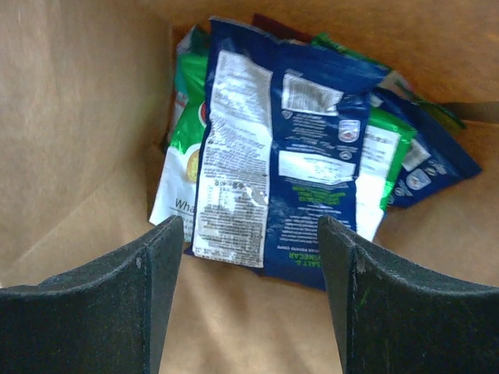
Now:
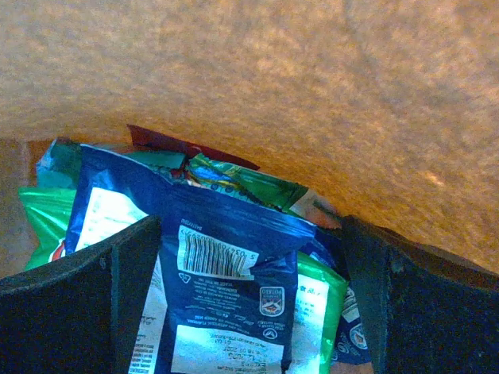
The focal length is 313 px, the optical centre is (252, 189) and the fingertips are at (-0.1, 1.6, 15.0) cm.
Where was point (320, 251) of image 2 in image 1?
[397, 113]
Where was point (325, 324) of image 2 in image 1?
[391, 167]
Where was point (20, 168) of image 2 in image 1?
[169, 47]
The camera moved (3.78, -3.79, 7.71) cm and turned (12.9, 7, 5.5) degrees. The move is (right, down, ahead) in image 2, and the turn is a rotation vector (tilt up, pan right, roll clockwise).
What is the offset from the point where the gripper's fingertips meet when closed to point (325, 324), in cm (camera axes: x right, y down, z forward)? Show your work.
Match in image 1: (391, 167)
Lens distortion: small
Corrected for the turn = (391, 167) rotated by (-12.9, -7, -5.5) degrees = (349, 226)
Parallax in y = 226 - 324 = -98 px
Pixels from centre = 226 - 189 = 37 px
Depth = (focal length * move down - pixels from centre * move ahead) / parallax = (313 * (-3.79) - 37 * 7.71) / (-98) = (-1186.27 - 285.27) / (-98) = -1471.54 / (-98) = 15.0 cm
Right of the camera = (x - centre x) * depth / focal length = (325 - 252) * 15.0 / 313 = 3.5 cm
Down from the camera = (y - centre y) * depth / focal length = (324 - 189) * 15.0 / 313 = 6.5 cm
From the fingertips = (right, down, depth) - fingertips = (3.5, 6.5, 15.0) - (-0.1, 1.6, 15.0) = (3.6, 4.9, 0.0) cm
Is that point where the fingertips would close? no
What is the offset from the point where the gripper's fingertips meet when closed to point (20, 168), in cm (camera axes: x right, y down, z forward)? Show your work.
Match in image 1: (169, 47)
Lens distortion: small
Corrected for the turn = (169, 47) rotated by (-12.9, -7, -5.5) degrees = (124, 131)
Parallax in x = 124 - 20 = 104 px
Pixels from centre = 124 - 252 = -128 px
Depth = (focal length * move right - pixels from centre * move ahead) / parallax = (313 * 3.78 - (-128) * 7.71) / 104 = (1183.14 - (-986.88)) / 104 = 2170.02 / 104 = 20.9 cm
Right of the camera: about -15.7 cm
Down from the camera: about -1.4 cm
From the fingertips = (right, down, depth) - fingertips = (-15.7, -1.4, 20.9) - (-0.1, 1.6, 15.0) = (-15.6, -3.0, 5.9) cm
Is that point where the fingertips would close? no
